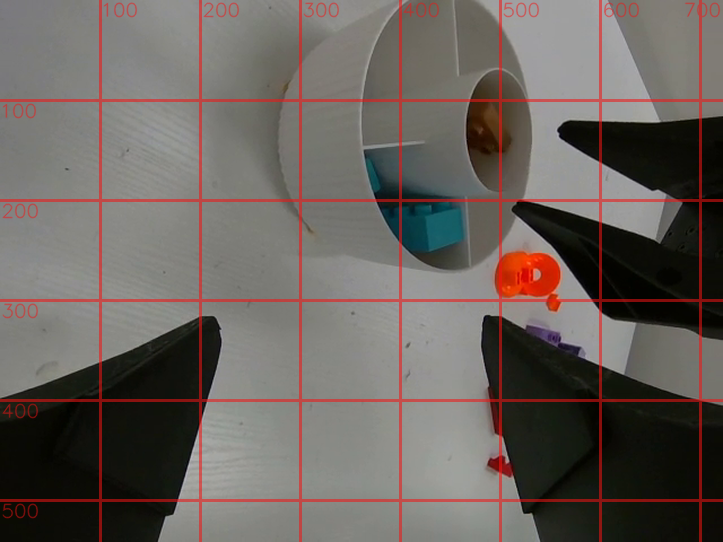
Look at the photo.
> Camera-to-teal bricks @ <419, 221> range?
23.5 cm
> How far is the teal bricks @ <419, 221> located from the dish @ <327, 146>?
6.2 cm
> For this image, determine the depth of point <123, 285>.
22.1 cm
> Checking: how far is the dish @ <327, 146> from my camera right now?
21.1 cm
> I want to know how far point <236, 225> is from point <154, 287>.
5.7 cm
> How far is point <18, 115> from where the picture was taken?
18.7 cm
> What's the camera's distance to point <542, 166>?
48.6 cm
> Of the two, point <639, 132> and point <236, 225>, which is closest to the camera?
point <639, 132>
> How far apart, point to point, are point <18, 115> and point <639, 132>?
27.3 cm
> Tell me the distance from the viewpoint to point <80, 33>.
19.7 cm
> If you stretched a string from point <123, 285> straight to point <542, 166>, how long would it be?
43.2 cm
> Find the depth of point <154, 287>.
23.2 cm
